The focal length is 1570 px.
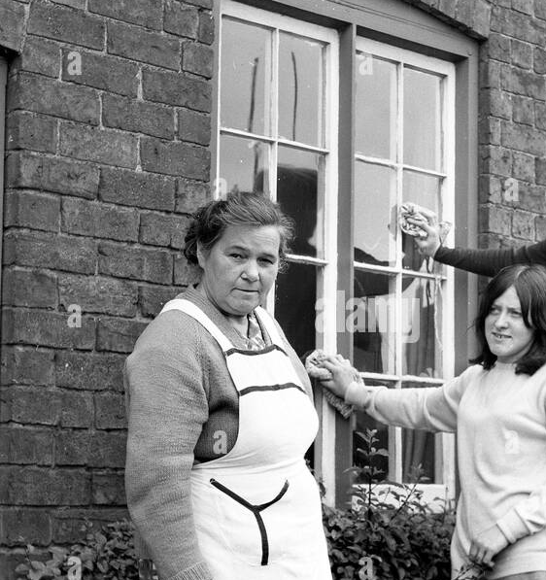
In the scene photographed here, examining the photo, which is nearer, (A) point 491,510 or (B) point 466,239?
(A) point 491,510

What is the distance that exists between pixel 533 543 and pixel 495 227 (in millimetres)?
1797

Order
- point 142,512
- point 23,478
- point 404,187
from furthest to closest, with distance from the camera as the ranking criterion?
point 404,187
point 23,478
point 142,512

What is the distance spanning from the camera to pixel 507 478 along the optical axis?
478 centimetres

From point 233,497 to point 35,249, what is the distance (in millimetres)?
1105

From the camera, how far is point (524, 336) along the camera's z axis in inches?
191

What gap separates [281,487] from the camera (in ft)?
13.6

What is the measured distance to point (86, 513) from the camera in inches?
187

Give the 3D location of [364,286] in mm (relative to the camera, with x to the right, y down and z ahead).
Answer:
(347, -15, 5930)

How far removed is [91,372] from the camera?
15.8ft

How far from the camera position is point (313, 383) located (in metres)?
5.55

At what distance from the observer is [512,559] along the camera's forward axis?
15.6ft

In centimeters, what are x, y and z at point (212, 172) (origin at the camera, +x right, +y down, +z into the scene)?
(-20, -40, 535)

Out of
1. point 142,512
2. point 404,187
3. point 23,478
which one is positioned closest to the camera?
point 142,512

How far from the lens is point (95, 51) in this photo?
4976mm

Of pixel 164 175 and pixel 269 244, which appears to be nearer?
pixel 269 244

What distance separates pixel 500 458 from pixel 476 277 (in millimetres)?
1558

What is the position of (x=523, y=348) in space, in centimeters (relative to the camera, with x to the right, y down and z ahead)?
(78, 18, 486)

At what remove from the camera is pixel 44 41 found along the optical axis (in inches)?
190

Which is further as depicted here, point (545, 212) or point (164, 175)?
point (545, 212)

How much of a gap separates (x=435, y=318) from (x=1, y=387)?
213cm

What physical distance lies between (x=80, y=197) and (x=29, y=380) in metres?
0.60

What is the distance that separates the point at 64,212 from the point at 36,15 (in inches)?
23.5
